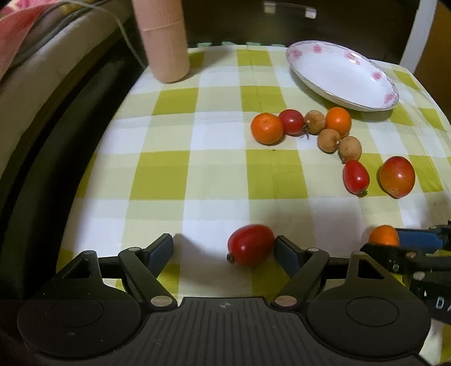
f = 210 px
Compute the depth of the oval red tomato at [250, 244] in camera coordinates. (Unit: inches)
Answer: 5.3 inches
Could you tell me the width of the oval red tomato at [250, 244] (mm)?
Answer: 31 millimeters
